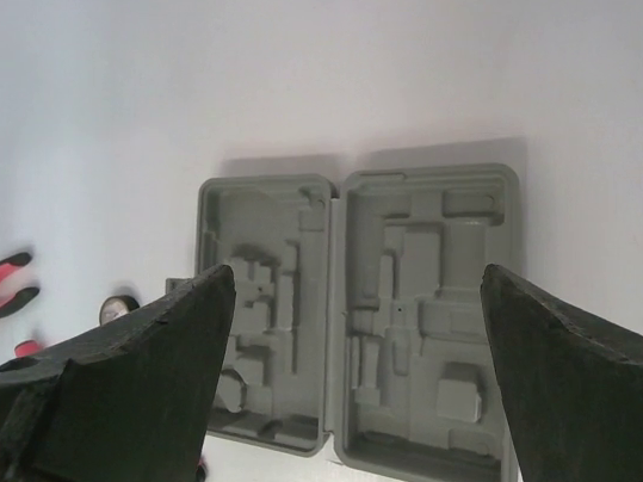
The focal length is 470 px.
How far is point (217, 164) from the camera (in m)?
0.411
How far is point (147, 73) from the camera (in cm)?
45.8
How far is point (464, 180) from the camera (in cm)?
30.0
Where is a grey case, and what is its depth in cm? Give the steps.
Position in the image: (357, 338)
Endpoints: (355, 468), (358, 173)
Apparent size = √((358 − 355)² + (468 − 173)²) = 295 px
Physical size ≈ 20.2 cm
Distance = focal length × physical size ÷ apparent size = 470 × 20.2 ÷ 295 = 32.2 cm
